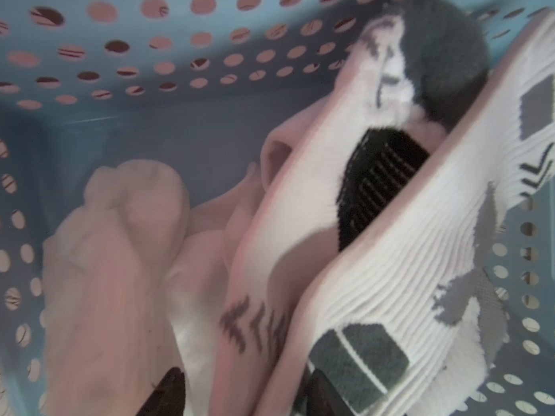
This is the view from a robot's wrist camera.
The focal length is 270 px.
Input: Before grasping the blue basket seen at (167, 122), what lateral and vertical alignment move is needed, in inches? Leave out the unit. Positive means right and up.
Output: -1.7, 2.9
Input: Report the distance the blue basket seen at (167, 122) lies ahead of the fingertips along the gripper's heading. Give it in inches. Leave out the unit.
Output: 3.6
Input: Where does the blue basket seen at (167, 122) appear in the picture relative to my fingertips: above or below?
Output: above
